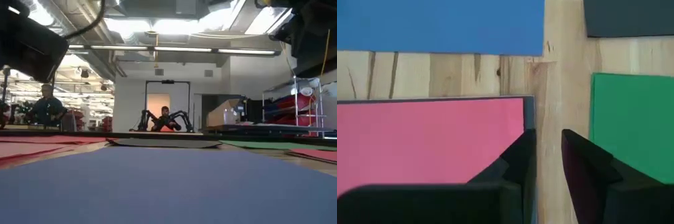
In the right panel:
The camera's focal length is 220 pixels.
Along the tool axis, the green sheet at <669, 129> sits beyond the tool tip by 6 inches.
Measured left/right from the fingertips, the green sheet at <669, 129> sits 6 inches right.
Getting the TCP in line with the pink-red sheet at <417, 142> takes 6 inches left and 3 inches down.
Distance from the claw tips to the blue sheet at <435, 18> is estimated at 11 inches.
